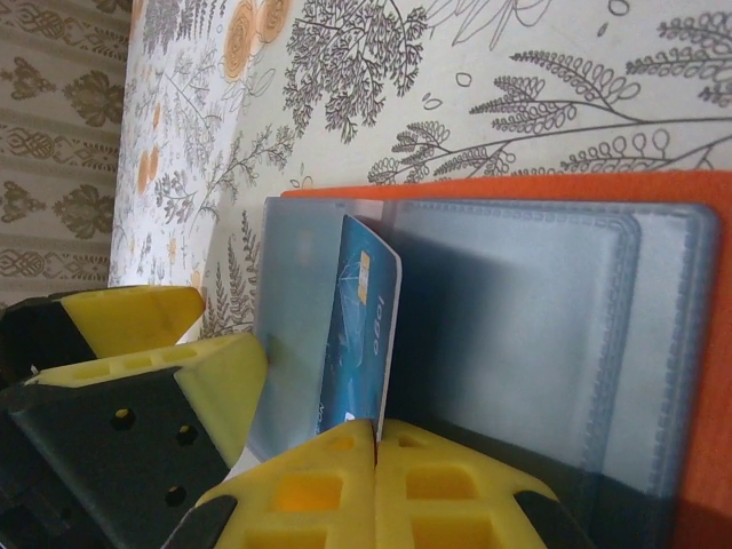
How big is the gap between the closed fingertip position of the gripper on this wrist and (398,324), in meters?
0.03

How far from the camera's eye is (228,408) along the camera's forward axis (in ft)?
0.44

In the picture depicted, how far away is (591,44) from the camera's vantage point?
0.08 metres

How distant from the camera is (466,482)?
7.1 cm

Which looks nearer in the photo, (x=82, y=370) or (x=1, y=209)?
(x=82, y=370)

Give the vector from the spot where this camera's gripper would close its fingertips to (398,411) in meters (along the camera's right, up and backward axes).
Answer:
(0.006, 0.003, -0.012)

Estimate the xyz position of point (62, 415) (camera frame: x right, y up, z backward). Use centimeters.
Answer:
(-7.4, -3.4, -10.6)

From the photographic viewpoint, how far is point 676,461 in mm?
63

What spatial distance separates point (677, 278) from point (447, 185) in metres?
0.05

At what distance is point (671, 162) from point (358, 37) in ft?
0.34

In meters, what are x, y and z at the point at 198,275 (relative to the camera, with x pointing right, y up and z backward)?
(-0.096, -0.001, -0.251)

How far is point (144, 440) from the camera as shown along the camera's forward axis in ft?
0.39

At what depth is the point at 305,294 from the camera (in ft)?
0.46

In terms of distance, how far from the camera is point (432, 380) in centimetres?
9.7

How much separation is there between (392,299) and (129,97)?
50.3cm

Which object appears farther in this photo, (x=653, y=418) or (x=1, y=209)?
(x=1, y=209)

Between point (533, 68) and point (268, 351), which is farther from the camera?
point (268, 351)

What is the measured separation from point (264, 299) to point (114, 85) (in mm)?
554

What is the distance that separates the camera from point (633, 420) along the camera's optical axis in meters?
0.07

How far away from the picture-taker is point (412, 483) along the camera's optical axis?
0.231 ft

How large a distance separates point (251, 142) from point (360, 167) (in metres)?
0.09

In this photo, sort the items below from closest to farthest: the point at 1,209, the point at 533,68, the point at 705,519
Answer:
the point at 705,519, the point at 533,68, the point at 1,209

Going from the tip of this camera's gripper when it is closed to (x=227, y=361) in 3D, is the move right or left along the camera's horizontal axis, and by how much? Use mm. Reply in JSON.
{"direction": "left", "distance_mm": 45}

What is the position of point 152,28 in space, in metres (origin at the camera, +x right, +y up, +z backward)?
(-0.196, 0.223, -0.400)

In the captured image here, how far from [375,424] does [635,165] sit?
0.07 meters

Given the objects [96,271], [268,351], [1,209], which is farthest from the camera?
[96,271]

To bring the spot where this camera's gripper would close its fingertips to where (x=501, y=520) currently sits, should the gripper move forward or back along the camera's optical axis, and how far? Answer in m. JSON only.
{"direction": "back", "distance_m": 0.035}
